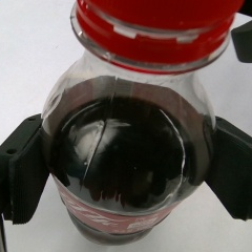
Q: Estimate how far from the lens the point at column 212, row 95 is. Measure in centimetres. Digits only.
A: 28.4
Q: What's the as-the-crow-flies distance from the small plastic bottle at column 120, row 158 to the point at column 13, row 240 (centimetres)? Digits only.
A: 16.0
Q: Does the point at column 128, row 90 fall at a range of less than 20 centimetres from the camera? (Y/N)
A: Y
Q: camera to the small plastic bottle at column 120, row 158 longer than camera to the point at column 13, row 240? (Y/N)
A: N
